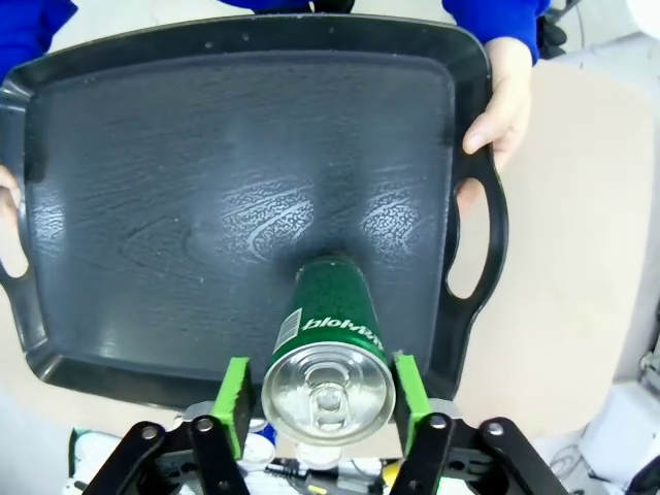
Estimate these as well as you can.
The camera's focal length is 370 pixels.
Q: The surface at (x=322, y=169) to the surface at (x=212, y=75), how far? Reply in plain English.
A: The surface at (x=322, y=169) and the surface at (x=212, y=75) sit about 12.4 cm from each other.
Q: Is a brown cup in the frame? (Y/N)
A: N
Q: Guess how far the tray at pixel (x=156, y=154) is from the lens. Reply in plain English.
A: The depth of the tray at pixel (x=156, y=154) is 29.6 cm.
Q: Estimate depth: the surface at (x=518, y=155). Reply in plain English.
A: The surface at (x=518, y=155) sits 42.1 cm from the camera.
